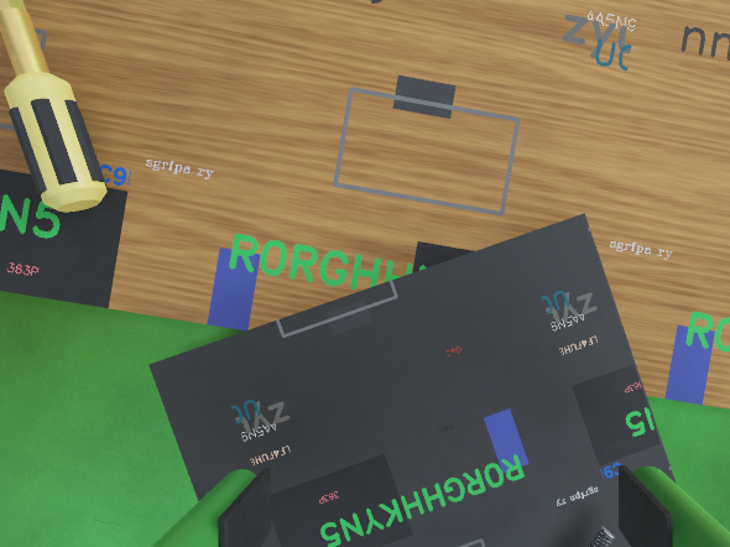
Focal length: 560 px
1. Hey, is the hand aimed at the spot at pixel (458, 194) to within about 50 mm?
No
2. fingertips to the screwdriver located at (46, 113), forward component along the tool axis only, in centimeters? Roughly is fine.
Around 1 cm
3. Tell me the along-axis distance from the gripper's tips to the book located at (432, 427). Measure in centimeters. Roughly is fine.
Around 2 cm
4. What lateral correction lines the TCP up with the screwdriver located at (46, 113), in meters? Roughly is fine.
Left by 0.12 m
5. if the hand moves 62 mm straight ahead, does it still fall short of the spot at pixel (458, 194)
No
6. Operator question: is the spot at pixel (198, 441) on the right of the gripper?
No
